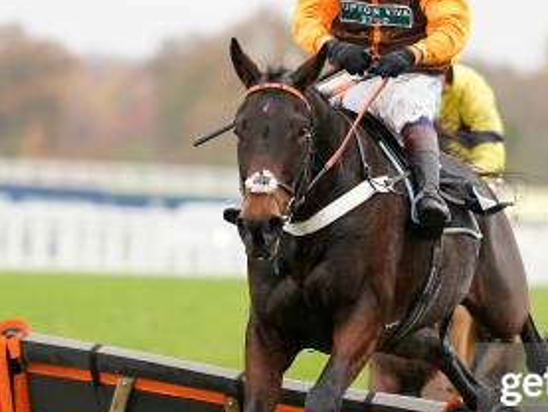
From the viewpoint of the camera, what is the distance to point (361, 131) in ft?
51.0

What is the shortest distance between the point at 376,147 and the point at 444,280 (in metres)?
1.07

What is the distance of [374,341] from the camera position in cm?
1505

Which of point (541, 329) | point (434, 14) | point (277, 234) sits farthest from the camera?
point (541, 329)

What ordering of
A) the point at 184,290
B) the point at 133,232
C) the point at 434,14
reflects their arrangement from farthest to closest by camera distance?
the point at 133,232 → the point at 184,290 → the point at 434,14

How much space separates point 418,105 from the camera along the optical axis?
16686 millimetres

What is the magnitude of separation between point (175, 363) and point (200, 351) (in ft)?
54.5

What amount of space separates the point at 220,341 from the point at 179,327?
2.56 meters

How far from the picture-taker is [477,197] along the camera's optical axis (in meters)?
17.4

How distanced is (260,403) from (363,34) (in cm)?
257

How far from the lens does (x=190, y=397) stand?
15.3 meters

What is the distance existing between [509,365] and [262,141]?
19.4 ft

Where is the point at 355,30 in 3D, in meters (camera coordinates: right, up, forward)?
(0.38, 0.83, 16.47)

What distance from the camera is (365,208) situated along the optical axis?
592 inches

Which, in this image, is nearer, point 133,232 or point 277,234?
point 277,234

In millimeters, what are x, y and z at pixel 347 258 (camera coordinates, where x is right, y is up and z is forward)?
(311, -222, 14808)

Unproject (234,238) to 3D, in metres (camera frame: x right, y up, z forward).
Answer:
(-0.73, -0.60, 64.35)

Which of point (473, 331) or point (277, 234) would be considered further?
point (473, 331)

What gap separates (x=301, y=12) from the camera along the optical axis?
16224 millimetres

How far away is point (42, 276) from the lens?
175 feet

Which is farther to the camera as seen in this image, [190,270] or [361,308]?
[190,270]

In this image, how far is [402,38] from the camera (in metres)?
16.6

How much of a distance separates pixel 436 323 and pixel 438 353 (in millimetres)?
145
